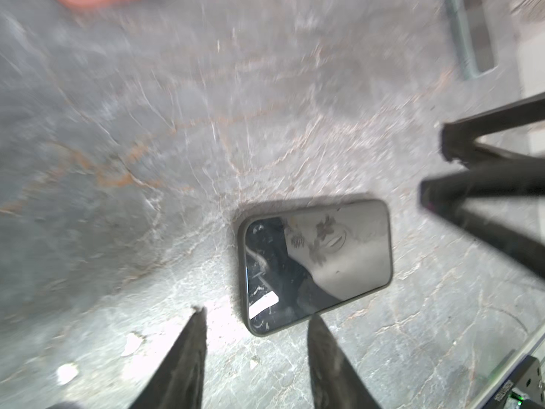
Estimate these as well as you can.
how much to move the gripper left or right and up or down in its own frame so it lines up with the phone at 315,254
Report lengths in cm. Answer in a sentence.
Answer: Aligning the claw with the phone at 315,254 in the end effector's frame takes 4.5cm to the right and 4.2cm down.
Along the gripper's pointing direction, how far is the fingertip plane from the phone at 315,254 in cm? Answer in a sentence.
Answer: For the fingertips to be even with the phone at 315,254, the arm must advance 8.4cm.
